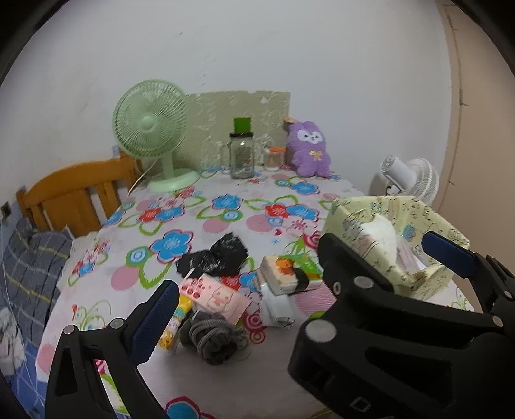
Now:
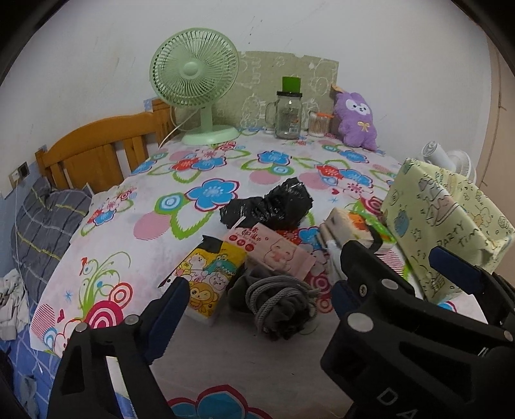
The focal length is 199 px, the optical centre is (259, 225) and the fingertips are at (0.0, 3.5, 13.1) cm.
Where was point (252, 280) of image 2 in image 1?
[194, 322]
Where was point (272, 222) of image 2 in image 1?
[215, 272]
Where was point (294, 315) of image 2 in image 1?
[221, 347]
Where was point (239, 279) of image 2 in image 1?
[186, 322]
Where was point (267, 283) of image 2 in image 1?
[202, 325]
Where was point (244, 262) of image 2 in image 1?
[192, 308]
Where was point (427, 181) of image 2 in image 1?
[350, 222]
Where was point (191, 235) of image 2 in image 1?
[154, 285]
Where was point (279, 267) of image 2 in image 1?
[220, 310]
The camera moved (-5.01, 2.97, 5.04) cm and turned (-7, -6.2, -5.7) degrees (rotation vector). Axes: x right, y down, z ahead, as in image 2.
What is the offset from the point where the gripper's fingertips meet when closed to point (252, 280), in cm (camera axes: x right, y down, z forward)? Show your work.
Match in image 1: (194, 322)
Lens distortion: too large to triangulate
Depth by eye ≈ 14.4 cm
Right of the camera = (x - centre x) × depth / focal length = (252 - 259) × 14.4 / 199 = -0.5 cm
Down from the camera = (y - centre y) × depth / focal length = (280 - 225) × 14.4 / 199 = 4.0 cm
From the fingertips = (right, down, depth) - fingertips = (-0.5, 4.0, 14.4) - (0.0, 3.5, 13.1) = (-0.5, 0.5, 1.3) cm
Between the fingers? maybe
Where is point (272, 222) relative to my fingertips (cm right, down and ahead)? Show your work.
Match in image 1: (215, 272)
Lens distortion: small
Without the rotation = (215, 272) rotated by (7, 6.2, 5.7) degrees = (235, 243)
Shift in x = 235 - 272 = -37 px
Pixels from centre = 235 - 259 = -24 px
Depth = (focal length × move right - pixels from centre × move ahead) / shift = (199 × (-5.01) - (-24) × 5.04) / (-37) = (-996.99 - (-120.96)) / (-37) = -876.03 / (-37) = 23.7 cm
Right of the camera = (x - centre x) × depth / focal length = (272 - 259) × 23.7 / 199 = 1.5 cm
Down from the camera = (y - centre y) × depth / focal length = (222 - 225) × 23.7 / 199 = -0.4 cm
From the fingertips = (right, down, depth) - fingertips = (1.5, -0.4, 23.7) - (0.0, 3.5, 13.1) = (1.5, -3.9, 10.6) cm
Between the fingers? no
